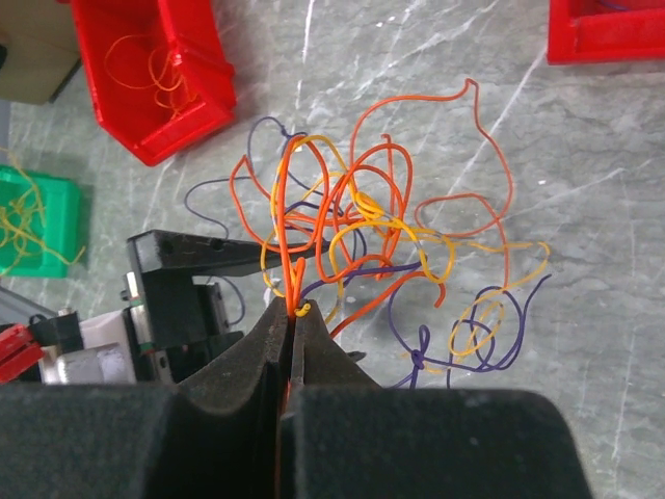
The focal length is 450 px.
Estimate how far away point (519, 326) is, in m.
0.320
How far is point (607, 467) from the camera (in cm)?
29.5
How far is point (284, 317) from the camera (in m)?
0.118
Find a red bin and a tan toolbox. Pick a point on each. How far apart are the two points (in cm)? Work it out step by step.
Red bin: at (159, 70), depth ≈ 49.2 cm
Tan toolbox: at (27, 25), depth ≈ 47.9 cm
Offset across the image ≈ 14.5 cm
Depth offset = 49.2 − 47.9 = 1.3 cm
Total distance = √(offset across the image² + depth offset²) = √(14.5² + 1.3²) = 14.6 cm
